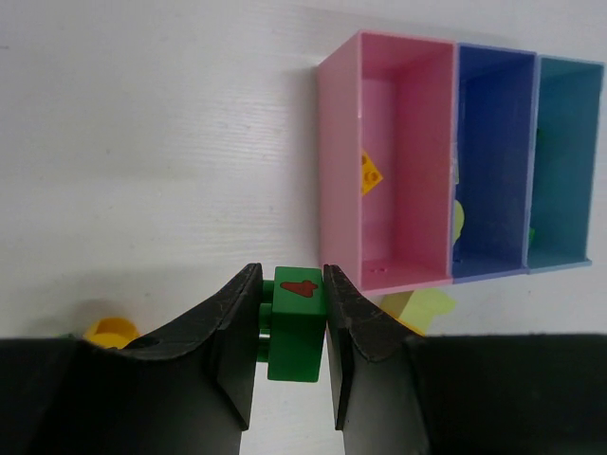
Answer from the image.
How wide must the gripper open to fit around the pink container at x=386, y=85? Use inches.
About 3.8 in.
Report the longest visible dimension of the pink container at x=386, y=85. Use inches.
About 6.5 in.
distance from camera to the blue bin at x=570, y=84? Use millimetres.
About 318 mm.
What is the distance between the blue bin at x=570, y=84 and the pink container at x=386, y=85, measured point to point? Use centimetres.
About 16.3 cm.
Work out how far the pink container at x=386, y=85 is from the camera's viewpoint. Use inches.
About 12.1 in.
